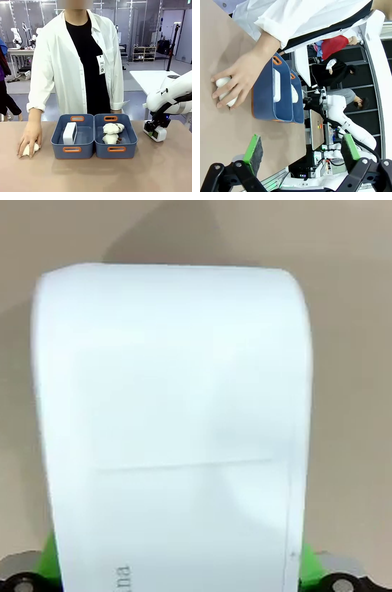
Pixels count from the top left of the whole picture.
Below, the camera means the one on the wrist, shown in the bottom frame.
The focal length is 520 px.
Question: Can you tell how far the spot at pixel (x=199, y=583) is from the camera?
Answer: 9.4 cm.

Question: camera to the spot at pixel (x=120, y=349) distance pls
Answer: 8.3 cm.

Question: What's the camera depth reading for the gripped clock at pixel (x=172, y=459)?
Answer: 8.7 cm.

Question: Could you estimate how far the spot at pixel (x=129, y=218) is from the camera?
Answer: 14.4 cm.

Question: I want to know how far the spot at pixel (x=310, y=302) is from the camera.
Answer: 15.3 cm.

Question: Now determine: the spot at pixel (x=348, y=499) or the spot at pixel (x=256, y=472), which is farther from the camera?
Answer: The spot at pixel (x=348, y=499).

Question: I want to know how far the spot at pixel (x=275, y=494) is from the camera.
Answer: 9.1 cm.

